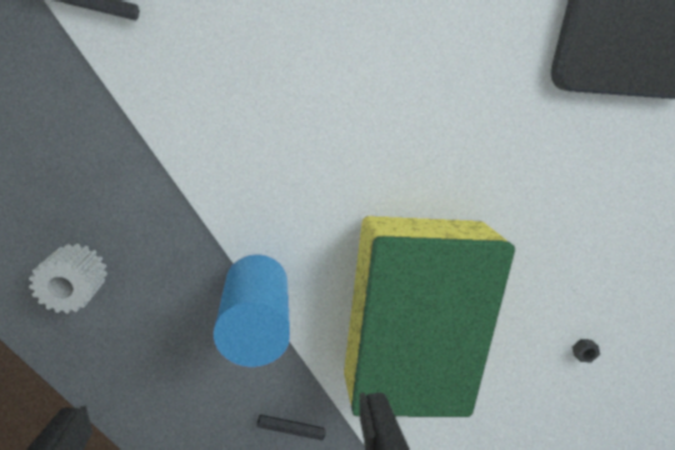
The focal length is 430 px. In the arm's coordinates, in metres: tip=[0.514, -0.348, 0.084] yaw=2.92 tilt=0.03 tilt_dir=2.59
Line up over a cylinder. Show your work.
Cylinder: pixel (254, 311)
Going straight down, the gripper lands at: (241, 305)
Error right in the image ≈ 0.005 m
Error up in the image ≈ -0.004 m
Image right, in the arm's axes = (cos(yaw), sin(yaw)) = (cos(2.92), sin(2.92)) = (-0.976, 0.220)
Image up, in the arm's axes = (-sin(yaw), cos(yaw)) = (-0.220, -0.976)
Move = error right × image right + error up × image up = 0.005 × (-0.976, 0.220) + (-0.004) × (-0.220, -0.976) = (-0.004, 0.005) m
Target = tip + move = (0.514, -0.348) + (-0.004, 0.005) = (0.510, -0.343) m
Distance to move = √((-0.004)² + 0.005²) = 0.006 m
Lined up to begin with (within 0.02 m)? 0.006 < 0.02, so yes
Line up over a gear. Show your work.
Gear: pixel (74, 269)
Going straight down, the gripper lands at: (241, 305)
Error right in the image ≈ -0.083 m
Error up in the image ≈ 0.007 m
Image right, in the arm's axes = (cos(yaw), sin(yaw)) = (cos(2.92), sin(2.92)) = (-0.976, 0.220)
Image up, in the arm's axes = (-sin(yaw), cos(yaw)) = (-0.220, -0.976)
Move = error right × image right + error up × image up = -0.083 × (-0.976, 0.220) + 0.007 × (-0.220, -0.976) = (0.079, -0.025) m
Target = tip + move = (0.514, -0.348) + (0.079, -0.025) = (0.593, -0.373) m
Distance to move = √(0.079² + (-0.025)²) = 0.083 m
Lined up to begin with (within 0.02 m)? 0.083 ≥ 0.02, so no
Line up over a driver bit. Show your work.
Driver bit: pixel (290, 426)
Going straight down, the gripper lands at: (241, 305)
Error right in the image ≈ 0.017 m
Error up in the image ≈ -0.117 m
Image right, in the arm's axes = (cos(yaw), sin(yaw)) = (cos(2.92), sin(2.92)) = (-0.976, 0.220)
Image up, in the arm's axes = (-sin(yaw), cos(yaw)) = (-0.220, -0.976)
Move = error right × image right + error up × image up = 0.017 × (-0.976, 0.220) + (-0.117) × (-0.220, -0.976) = (0.009, 0.118) m
Target = tip + move = (0.514, -0.348) + (0.009, 0.118) = (0.523, -0.230) m
Distance to move = √(0.009² + 0.118²) = 0.118 m
Lined up to begin with (within 0.02 m)? 0.118 ≥ 0.02, so no
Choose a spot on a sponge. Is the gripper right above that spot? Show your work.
Sponge: pixel (424, 313)
Going straight down, the gripper lands at: (241, 305)
Error right in the image ≈ 0.087 m
Error up in the image ≈ -0.020 m
Image right, in the arm's axes = (cos(yaw), sin(yaw)) = (cos(2.92), sin(2.92)) = (-0.976, 0.220)
Image up, in the arm's axes = (-sin(yaw), cos(yaw)) = (-0.220, -0.976)
Move = error right × image right + error up × image up = 0.087 × (-0.976, 0.220) + (-0.020) × (-0.220, -0.976) = (-0.081, 0.039) m
Target = tip + move = (0.514, -0.348) + (-0.081, 0.039) = (0.433, -0.309) m
Distance to move = √((-0.081)² + 0.039²) = 0.090 m
Lined up (within 0.02 m)? 0.090 ≥ 0.02, so no
